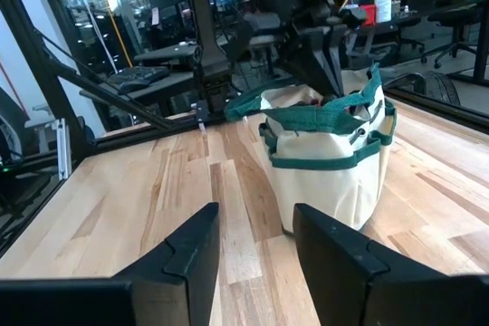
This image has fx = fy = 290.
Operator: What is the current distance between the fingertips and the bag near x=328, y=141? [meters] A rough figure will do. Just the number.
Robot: 0.13
